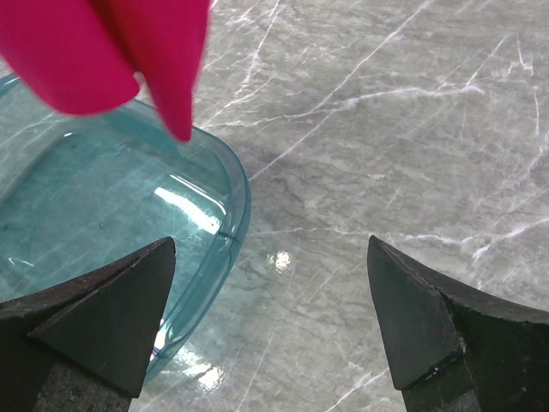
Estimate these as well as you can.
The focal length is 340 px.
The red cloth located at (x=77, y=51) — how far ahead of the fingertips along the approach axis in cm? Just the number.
8.9
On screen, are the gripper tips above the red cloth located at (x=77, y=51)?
no
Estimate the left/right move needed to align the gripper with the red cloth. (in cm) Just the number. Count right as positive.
-10.1
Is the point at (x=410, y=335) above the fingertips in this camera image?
no
